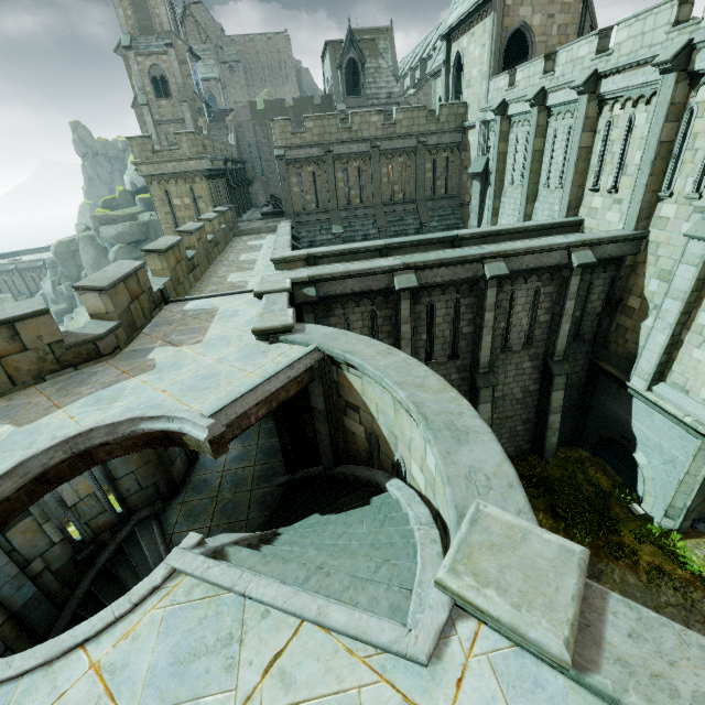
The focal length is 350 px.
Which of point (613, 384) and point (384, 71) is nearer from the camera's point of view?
point (613, 384)

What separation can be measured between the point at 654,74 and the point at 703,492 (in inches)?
560

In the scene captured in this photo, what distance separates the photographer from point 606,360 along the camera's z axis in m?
14.6

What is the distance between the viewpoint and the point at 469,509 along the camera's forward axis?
3.38 metres

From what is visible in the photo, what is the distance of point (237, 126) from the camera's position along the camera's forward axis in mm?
39844

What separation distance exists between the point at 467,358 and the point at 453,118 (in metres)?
18.8

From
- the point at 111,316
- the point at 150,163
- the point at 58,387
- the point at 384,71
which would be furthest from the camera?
the point at 384,71

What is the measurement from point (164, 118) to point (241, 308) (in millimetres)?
42034

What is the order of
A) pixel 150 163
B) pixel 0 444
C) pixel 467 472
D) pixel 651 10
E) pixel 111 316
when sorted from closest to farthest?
pixel 467 472, pixel 0 444, pixel 111 316, pixel 651 10, pixel 150 163

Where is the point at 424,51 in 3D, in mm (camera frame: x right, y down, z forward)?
(11987, -50053, 58562)

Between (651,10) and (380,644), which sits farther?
(651,10)

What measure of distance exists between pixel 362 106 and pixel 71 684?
149 ft

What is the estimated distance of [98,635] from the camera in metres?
3.04

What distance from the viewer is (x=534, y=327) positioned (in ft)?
46.7

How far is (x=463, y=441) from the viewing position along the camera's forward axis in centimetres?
449

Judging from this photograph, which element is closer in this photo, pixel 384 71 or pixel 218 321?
pixel 218 321

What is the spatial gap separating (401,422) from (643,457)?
43.3 feet

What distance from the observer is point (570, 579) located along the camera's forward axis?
8.96 feet

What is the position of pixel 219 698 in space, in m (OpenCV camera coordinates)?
(-0.98, 2.56, 2.60)

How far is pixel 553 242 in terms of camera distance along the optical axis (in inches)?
486

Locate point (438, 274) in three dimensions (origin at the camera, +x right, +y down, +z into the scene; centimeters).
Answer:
(303, -272, 1236)

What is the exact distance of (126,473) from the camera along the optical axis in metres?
8.84

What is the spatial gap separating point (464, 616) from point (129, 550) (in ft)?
30.3
